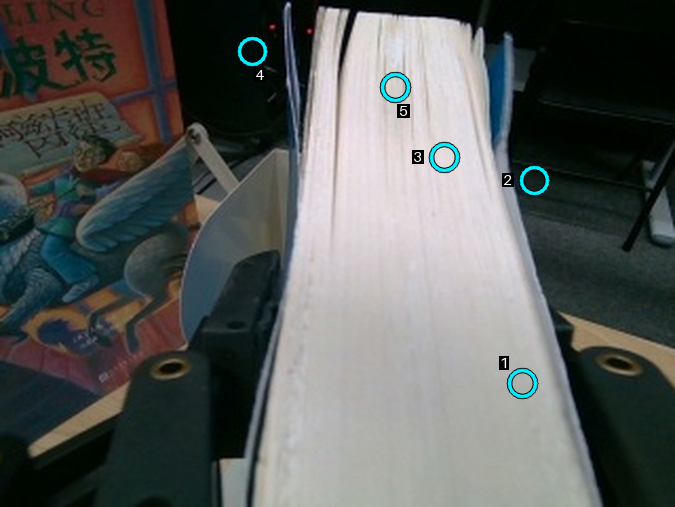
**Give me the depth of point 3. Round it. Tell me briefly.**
Around 4 inches.

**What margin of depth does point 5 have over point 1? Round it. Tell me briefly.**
Approximately 2 inches.

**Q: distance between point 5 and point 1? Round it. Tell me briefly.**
Looks like 3 inches.

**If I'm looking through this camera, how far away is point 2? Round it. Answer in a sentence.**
Its depth is about 69 inches.

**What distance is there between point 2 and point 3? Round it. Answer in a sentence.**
I get 72 inches.

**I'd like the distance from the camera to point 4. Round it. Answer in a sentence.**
Its depth is about 60 inches.

